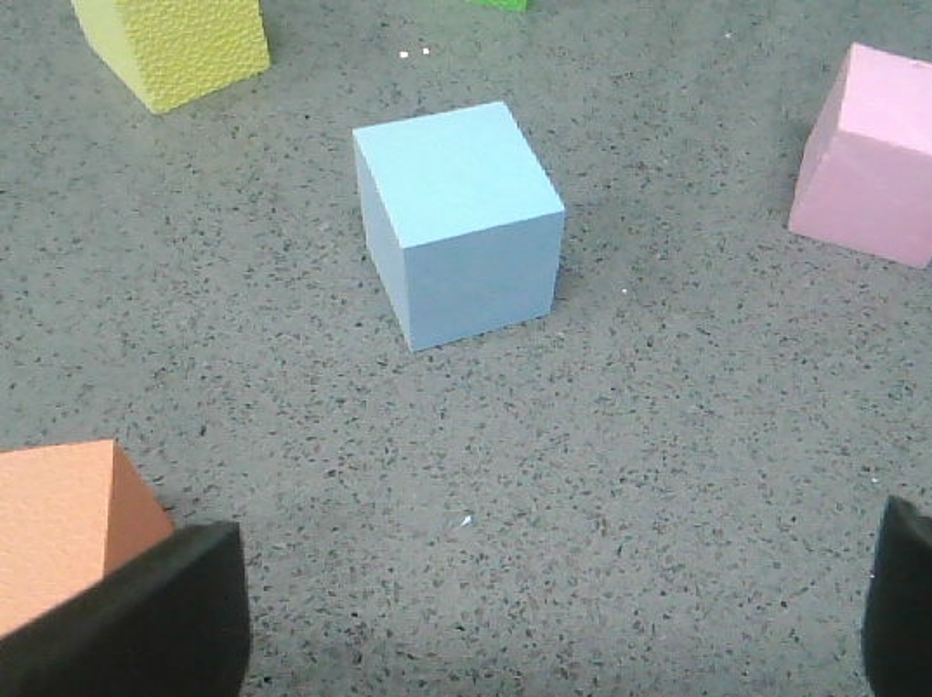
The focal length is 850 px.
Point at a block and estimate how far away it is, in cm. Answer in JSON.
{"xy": [899, 146], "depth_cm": 33.5}
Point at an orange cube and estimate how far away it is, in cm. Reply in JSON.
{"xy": [78, 510], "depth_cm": 21.9}
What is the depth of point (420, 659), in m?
0.27
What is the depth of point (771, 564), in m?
0.30
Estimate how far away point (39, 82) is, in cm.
39.2
